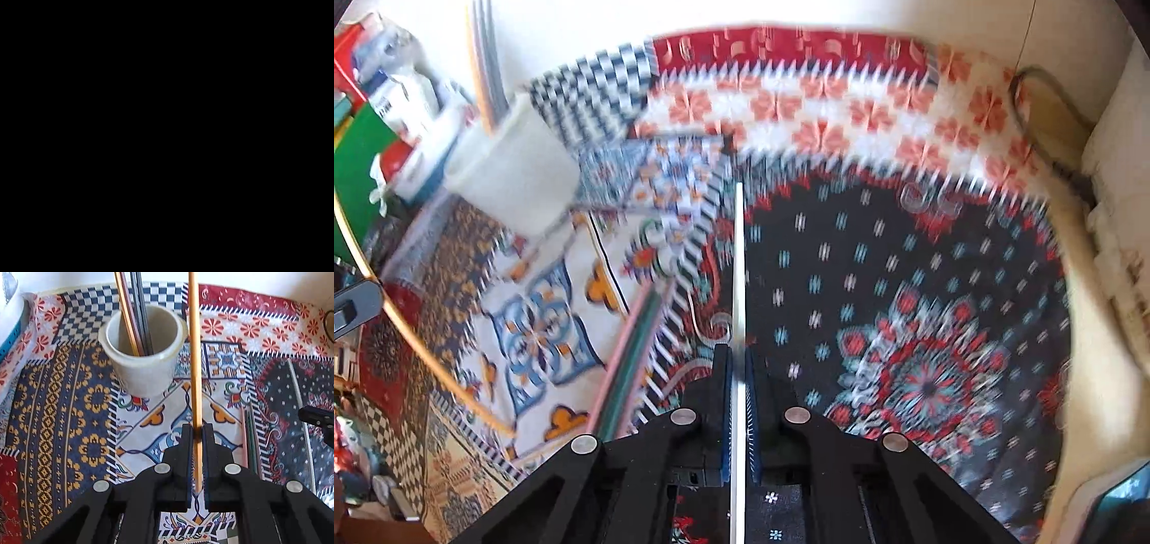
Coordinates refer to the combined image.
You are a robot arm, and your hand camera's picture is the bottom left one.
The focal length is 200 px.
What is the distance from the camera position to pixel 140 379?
0.722 ft

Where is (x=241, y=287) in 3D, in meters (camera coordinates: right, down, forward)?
(0.138, -0.231, 0.308)

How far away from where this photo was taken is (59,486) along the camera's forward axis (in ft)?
0.727

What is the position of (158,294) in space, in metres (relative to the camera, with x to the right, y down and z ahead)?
(-0.022, -0.202, 0.316)

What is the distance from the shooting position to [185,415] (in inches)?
10.44

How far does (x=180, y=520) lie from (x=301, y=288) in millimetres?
474

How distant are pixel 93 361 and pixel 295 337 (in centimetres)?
39.7

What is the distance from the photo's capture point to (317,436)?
0.255 metres

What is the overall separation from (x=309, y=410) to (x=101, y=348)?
32.1cm

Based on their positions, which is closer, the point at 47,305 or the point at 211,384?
the point at 211,384

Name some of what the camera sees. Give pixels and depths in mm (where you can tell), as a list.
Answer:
- patterned cloth (63, 398): 265 mm
- cup (147, 376): 211 mm
- orange chopstick (193, 334)

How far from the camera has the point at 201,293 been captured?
1.029 feet

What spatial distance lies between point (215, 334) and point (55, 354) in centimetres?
28.3

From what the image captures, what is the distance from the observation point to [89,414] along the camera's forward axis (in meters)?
0.260

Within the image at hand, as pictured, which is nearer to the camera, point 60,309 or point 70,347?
point 70,347

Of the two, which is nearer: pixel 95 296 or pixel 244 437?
pixel 244 437

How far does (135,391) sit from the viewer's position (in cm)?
25.4

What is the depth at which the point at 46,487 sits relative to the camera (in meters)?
0.219
